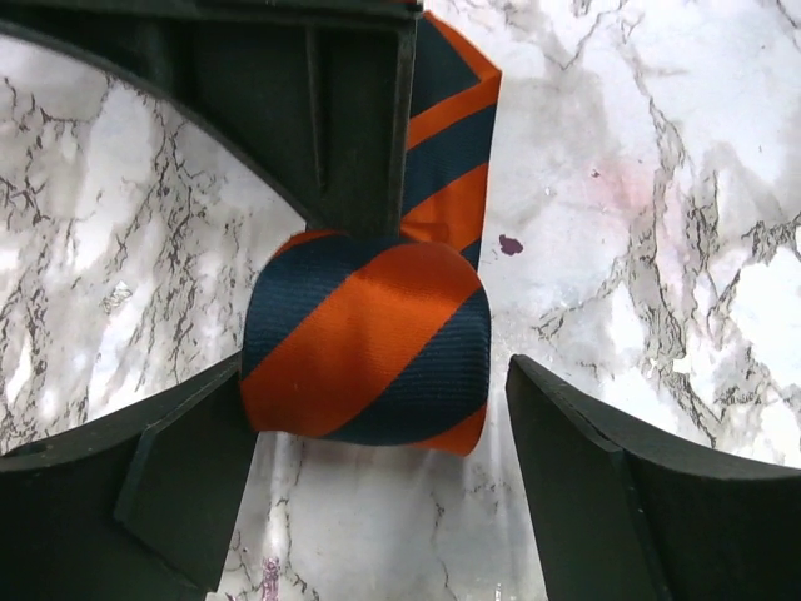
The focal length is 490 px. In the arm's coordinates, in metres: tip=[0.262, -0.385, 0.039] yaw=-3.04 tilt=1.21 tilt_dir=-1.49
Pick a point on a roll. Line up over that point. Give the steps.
Roll: pixel (363, 344)
Spot straight below the gripper: (382, 368)
Offset right in the image ≈ -0.004 m
Offset up in the image ≈ -0.003 m
Image right, in the arm's axes = (cos(yaw), sin(yaw)) = (cos(-3.04), sin(-3.04)) = (-0.995, -0.101)
Image up, in the arm's axes = (-sin(yaw), cos(yaw)) = (0.101, -0.995)
Move = offset right × image right + offset up × image up = -0.004 × (-0.995, -0.101) + (-0.003) × (0.101, -0.995) = (0.004, 0.003) m
New position = tip + move = (0.262, -0.385) + (0.004, 0.003) = (0.266, -0.382) m
Distance to move = √(0.004² + 0.003²) = 0.005 m
Already lined up (within 0.02 m)? 0.005 < 0.02, so yes
